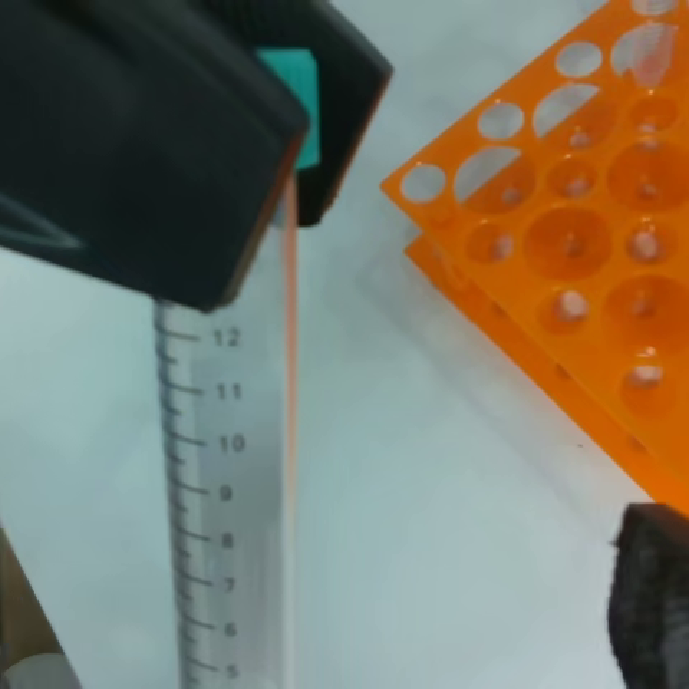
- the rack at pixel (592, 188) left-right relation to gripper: right
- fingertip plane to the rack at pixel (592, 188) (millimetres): 195
